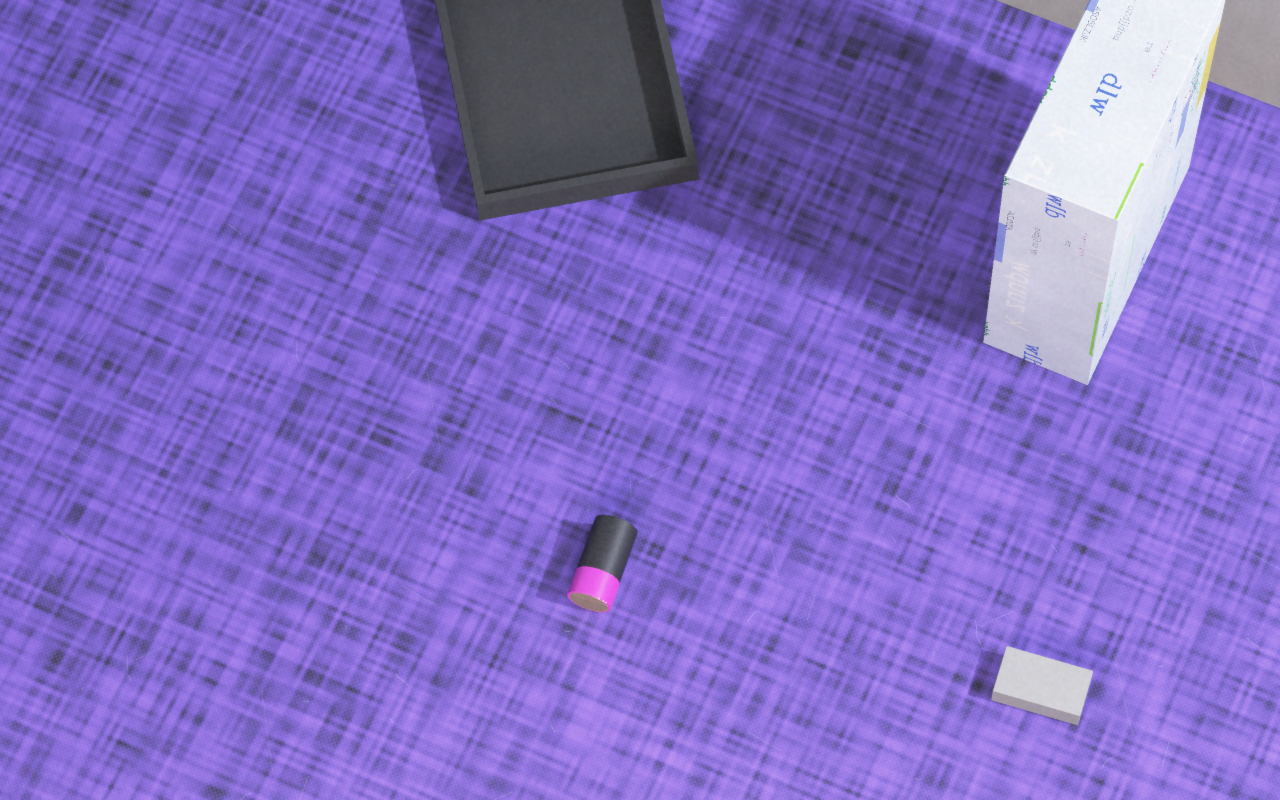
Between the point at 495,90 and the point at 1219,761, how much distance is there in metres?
0.60

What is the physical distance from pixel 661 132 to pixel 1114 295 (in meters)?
0.31

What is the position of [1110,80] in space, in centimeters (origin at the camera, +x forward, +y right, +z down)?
(219.2, 25.6, -17.4)

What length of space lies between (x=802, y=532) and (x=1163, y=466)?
213mm

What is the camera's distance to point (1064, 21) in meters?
2.69

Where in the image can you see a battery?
(602, 563)

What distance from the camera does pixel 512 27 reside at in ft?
8.06

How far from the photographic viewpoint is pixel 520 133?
7.967 ft

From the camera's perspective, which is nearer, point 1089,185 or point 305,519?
point 1089,185

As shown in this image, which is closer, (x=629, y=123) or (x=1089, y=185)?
(x=1089, y=185)

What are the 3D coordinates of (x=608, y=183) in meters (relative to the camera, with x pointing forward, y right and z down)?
(2.397, -0.019, -0.129)

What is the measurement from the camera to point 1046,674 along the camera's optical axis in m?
2.27

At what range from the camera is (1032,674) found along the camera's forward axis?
2.27 meters

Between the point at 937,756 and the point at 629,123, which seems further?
the point at 629,123

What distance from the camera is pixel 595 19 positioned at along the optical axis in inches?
96.81

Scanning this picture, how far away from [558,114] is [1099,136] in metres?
0.39

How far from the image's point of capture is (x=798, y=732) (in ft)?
7.45

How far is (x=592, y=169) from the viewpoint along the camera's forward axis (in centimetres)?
241.7
